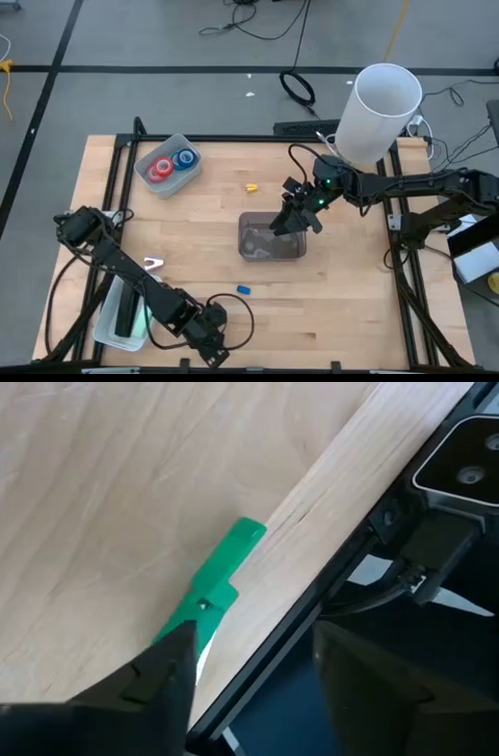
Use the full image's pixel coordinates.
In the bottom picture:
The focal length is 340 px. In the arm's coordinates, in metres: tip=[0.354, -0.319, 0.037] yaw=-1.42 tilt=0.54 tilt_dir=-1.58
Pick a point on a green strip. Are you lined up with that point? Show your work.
Green strip: pixel (219, 579)
Going straight down, the gripper lands at: (224, 606)
Error right in the image: about -0.001 m
Error up in the image: about 0.009 m
Image right, in the arm's axes = (cos(yaw), sin(yaw)) = (cos(-1.42), sin(-1.42)) = (0.150, -0.989)
Image up, in the arm's axes = (-sin(yaw), cos(yaw)) = (0.989, 0.150)
Move = error right * image right + error up * image up = -0.001 * (0.150, -0.989) + 0.009 * (0.989, 0.150) = (0.009, 0.002) m
Goal = tip + move = (0.354, -0.319) + (0.009, 0.002) = (0.363, -0.317) m
Distance to move = sqrt(0.009^2 + 0.002^2) = 0.009 m
Lined up (within 0.02 m)? 0.009 < 0.02, so yes
